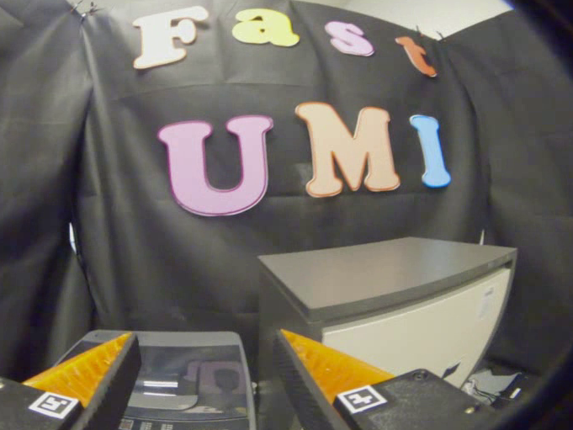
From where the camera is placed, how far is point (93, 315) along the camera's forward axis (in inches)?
16.44

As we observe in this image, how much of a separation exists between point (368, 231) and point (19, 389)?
68.8 cm

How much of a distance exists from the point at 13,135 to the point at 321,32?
83.5cm

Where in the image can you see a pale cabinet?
(407, 330)

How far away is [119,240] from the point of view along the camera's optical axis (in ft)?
1.538

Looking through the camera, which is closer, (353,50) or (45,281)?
(45,281)

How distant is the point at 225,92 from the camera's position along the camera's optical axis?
21.97 inches

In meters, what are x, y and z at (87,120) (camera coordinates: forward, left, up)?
(0.454, 0.417, 0.249)

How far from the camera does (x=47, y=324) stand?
0.316 meters

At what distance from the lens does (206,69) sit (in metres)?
0.543

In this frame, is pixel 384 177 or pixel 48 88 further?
pixel 384 177

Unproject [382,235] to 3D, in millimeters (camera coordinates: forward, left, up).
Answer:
(678, -249, -56)

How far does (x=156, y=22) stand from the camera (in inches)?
19.80

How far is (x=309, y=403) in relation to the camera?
8.2cm

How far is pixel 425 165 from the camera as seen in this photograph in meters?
0.739

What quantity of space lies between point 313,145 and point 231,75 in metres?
0.266
